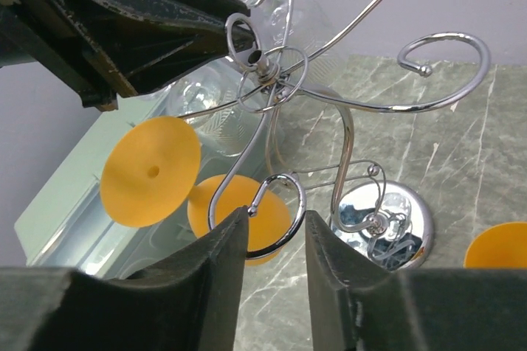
[request] Should the end effector go left or right so it's aligned with the yellow cup at pixel (517, 245)?
[reply] right
[request] Please estimate how far the yellow cup at pixel (517, 245) lies ahead of the gripper tips along its pointing axis.
[reply] 4.7 centimeters
